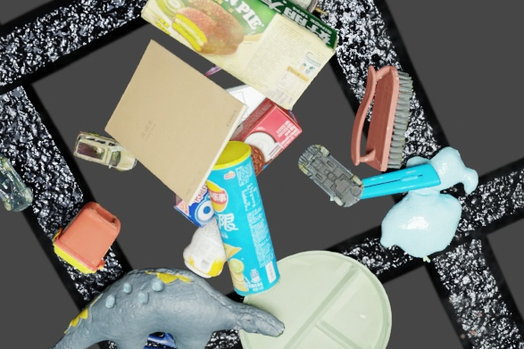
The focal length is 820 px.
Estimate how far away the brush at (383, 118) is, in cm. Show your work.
Opposite edges: (391, 65), (374, 169)
Physical size across the line of sight ≈ 14.8 cm
Size in pixels = √((391 - 374)² + (169 - 65)²) = 105 px
Depth = focal length × physical size / size in pixels = 820 × 14.8 / 105 = 115.6 cm
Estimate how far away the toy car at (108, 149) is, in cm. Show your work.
Opposite edges: (75, 142), (136, 161)
Physical size across the line of sight ≈ 9.2 cm
Size in pixels = √((136 - 75)² + (161 - 142)²) = 64 px
Depth = focal length × physical size / size in pixels = 820 × 9.2 / 64 = 117.9 cm
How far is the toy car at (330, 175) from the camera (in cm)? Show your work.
Opposite edges: (304, 151), (359, 201)
Physical size across the line of sight ≈ 10.7 cm
Size in pixels = √((359 - 304)² + (201 - 151)²) = 74 px
Depth = focal length × physical size / size in pixels = 820 × 10.7 / 74 = 118.6 cm
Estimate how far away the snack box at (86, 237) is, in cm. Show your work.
Opposite edges: (108, 211), (68, 264)
Physical size across the line of sight ≈ 9.5 cm
Size in pixels = √((108 - 68)² + (264 - 211)²) = 66 px
Depth = focal length × physical size / size in pixels = 820 × 9.5 / 66 = 118.0 cm
